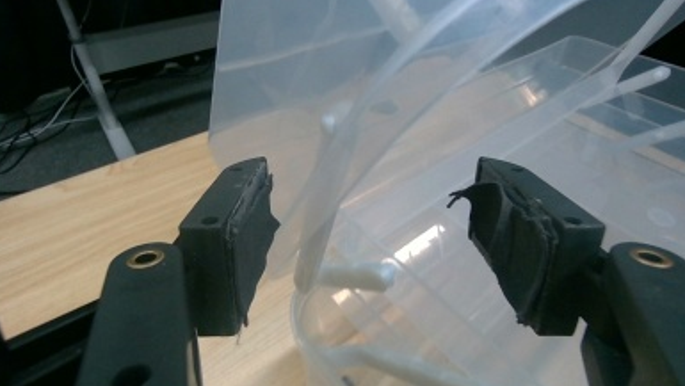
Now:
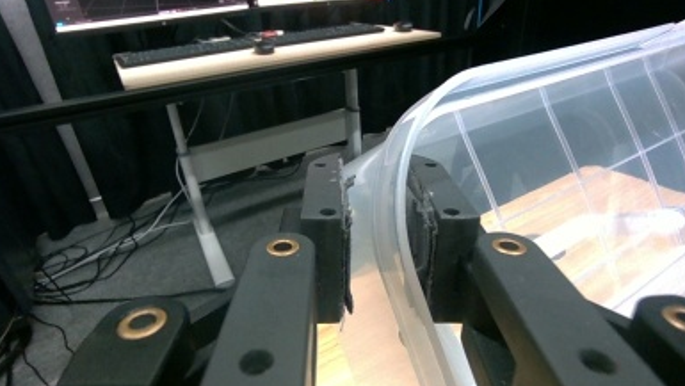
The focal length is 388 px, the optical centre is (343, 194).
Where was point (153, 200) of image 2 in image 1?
[49, 95]
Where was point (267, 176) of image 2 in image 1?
[178, 74]
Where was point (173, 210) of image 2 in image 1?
[74, 106]
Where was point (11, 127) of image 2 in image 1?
out of view
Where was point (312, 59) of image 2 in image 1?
out of view
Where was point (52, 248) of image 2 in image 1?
out of view
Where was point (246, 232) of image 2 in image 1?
[157, 128]
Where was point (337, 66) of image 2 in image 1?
out of view
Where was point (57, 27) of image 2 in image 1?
out of view
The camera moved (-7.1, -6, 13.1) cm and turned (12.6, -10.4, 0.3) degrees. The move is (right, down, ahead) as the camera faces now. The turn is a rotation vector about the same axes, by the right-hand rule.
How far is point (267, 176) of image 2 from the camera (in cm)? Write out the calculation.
In image 1: (178, 74)
Lens distortion: small
Without the rotation = (178, 74) rotated by (-12.6, 10.4, -0.3) degrees = (261, 168)
Disparity in y = 168 − 176 = -8 px, too small to triangulate
Depth by eye ≈ 211.0 cm
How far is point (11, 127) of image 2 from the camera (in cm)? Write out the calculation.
In image 1: out of view, so can't triangulate
Depth by eye ≈ 74.4 cm
